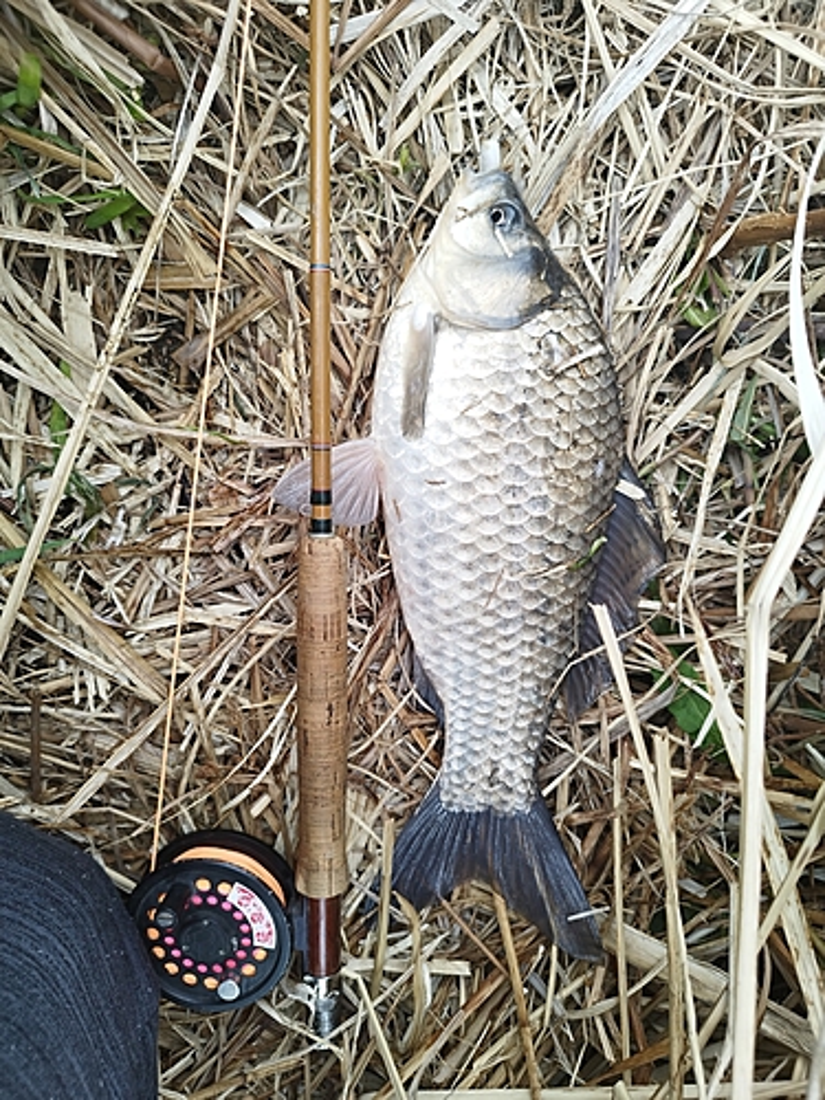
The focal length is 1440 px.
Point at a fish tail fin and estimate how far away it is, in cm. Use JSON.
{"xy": [498, 865], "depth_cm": 64.9}
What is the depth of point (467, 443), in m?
0.61
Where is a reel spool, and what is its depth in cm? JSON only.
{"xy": [216, 918], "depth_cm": 60.2}
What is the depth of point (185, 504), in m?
0.66
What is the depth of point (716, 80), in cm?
65.3
